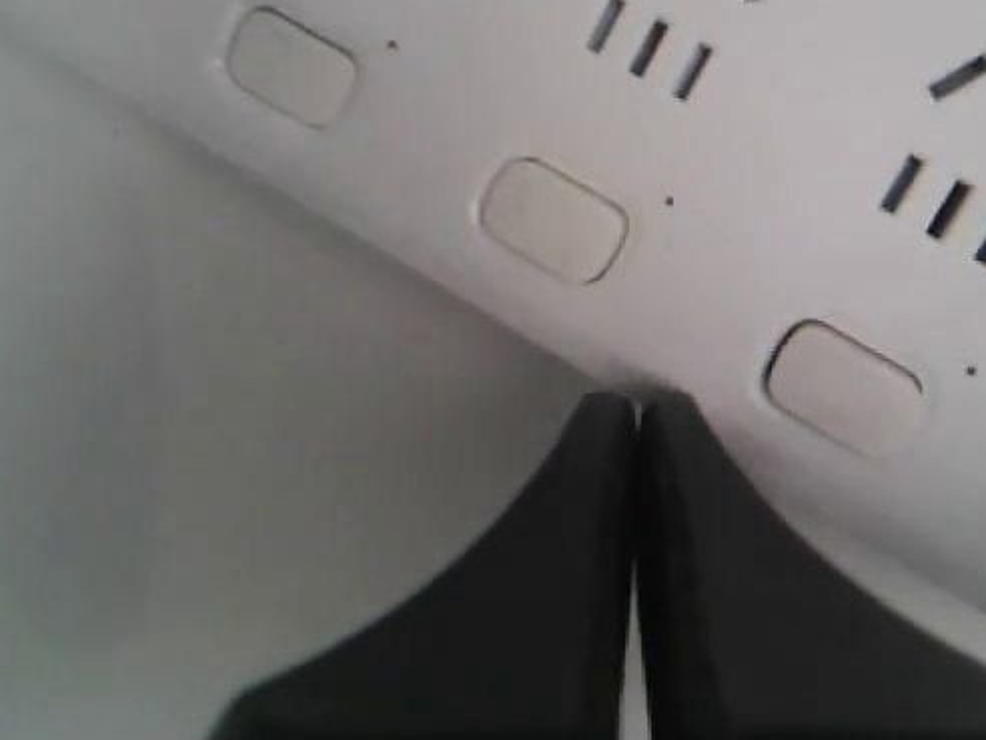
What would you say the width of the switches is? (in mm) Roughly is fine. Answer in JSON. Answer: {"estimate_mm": 12}
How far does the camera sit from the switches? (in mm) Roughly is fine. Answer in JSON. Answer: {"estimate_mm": 127}
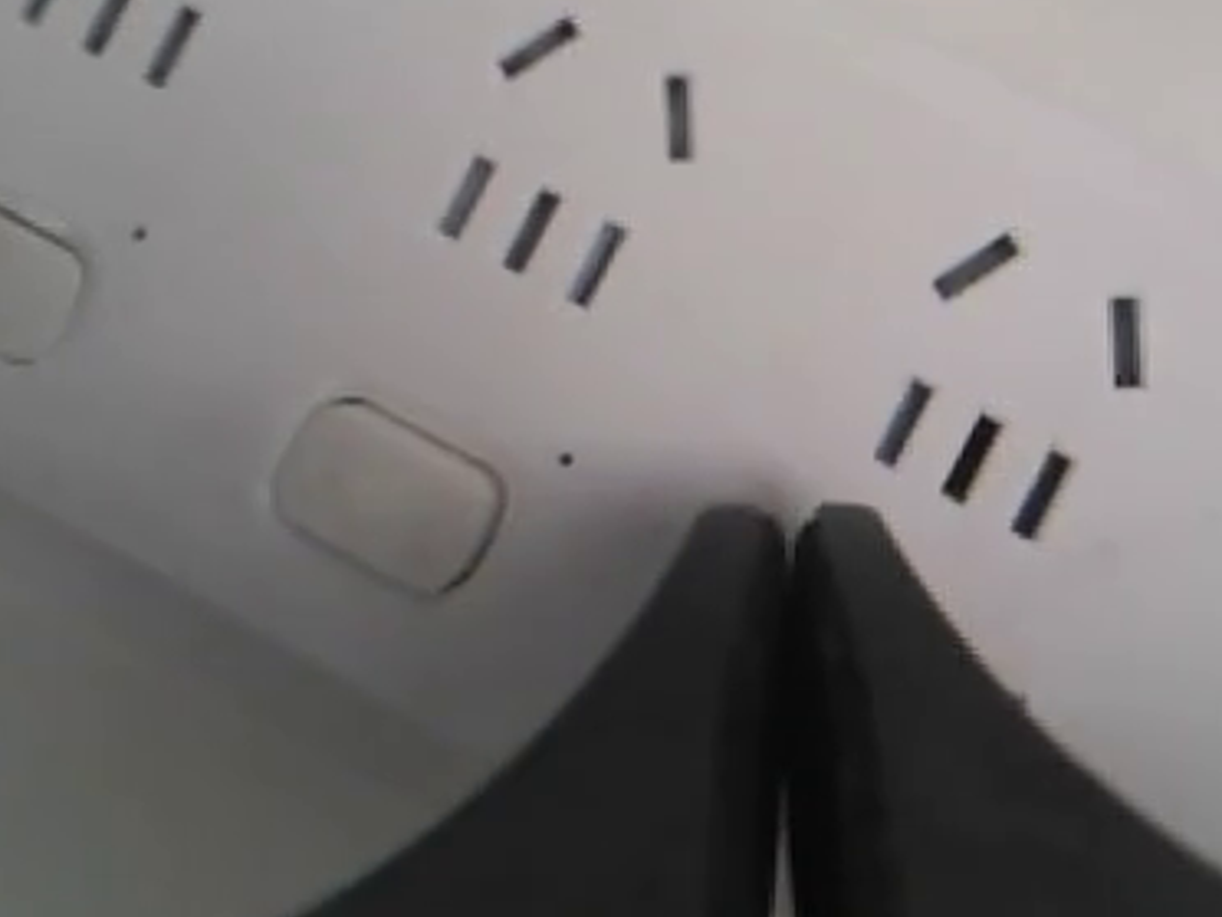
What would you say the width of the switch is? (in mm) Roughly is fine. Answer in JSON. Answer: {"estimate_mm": 12}
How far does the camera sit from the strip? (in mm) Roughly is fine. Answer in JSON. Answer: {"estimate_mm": 136}
